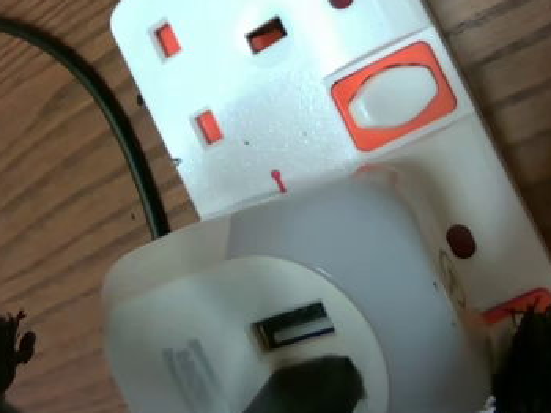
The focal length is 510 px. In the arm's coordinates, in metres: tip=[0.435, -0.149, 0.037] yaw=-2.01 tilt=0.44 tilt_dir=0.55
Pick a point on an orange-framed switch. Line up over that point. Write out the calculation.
Orange-framed switch: at (391, 95)
Spot straight below the gripper: (263, 338)
Gap right in the picture ≈ 0.017 m
Gap up in the picture ≈ 0.044 m
Picture right, in the arm's axes = (cos(yaw), sin(yaw)) = (cos(-2.01), sin(-2.01)) = (-0.425, -0.905)
Picture up, in the arm's axes = (-sin(yaw), cos(yaw)) = (0.905, -0.425)
Move = gap right · picture right + gap up · picture up = 0.017 · (-0.425, -0.905) + 0.044 · (0.905, -0.425) = (0.033, -0.034) m
Goal = tip + move = (0.435, -0.149) + (0.033, -0.034) = (0.468, -0.183) m
Distance to move = √(0.033² + (-0.034)²) = 0.047 m
Already lined up (within 0.02 m)? 0.047 ≥ 0.02, so no
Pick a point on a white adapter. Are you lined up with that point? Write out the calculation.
White adapter: at (285, 295)
Spot straight below the gripper: (263, 338)
Gap right in the picture ≈ 0.008 m
Gap up in the picture ≈ 0.016 m
Picture right, in the arm's axes = (cos(yaw), sin(yaw)) = (cos(-2.01), sin(-2.01)) = (-0.425, -0.905)
Picture up, in the arm's axes = (-sin(yaw), cos(yaw)) = (0.905, -0.425)
Move = gap right · picture right + gap up · picture up = 0.008 · (-0.425, -0.905) + 0.016 · (0.905, -0.425) = (0.011, -0.014) m
Goal = tip + move = (0.435, -0.149) + (0.011, -0.014) = (0.446, -0.163) m
Distance to move = √(0.011² + (-0.014)²) = 0.018 m
Lined up (within 0.02 m)? 0.018 < 0.02, so yes
